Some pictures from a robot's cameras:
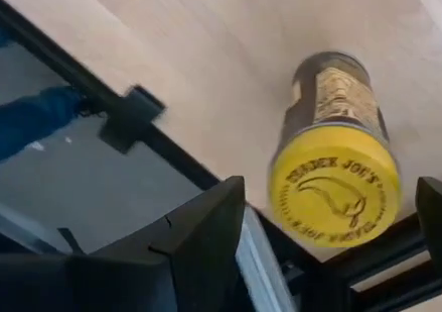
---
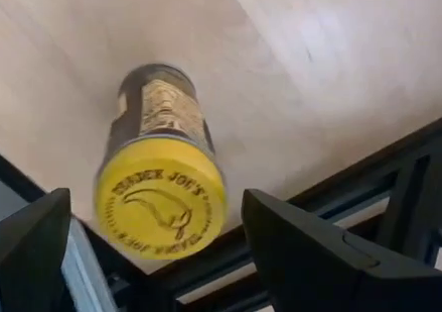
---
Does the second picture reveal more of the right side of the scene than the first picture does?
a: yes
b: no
a
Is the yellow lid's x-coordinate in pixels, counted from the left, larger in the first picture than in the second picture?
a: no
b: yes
b
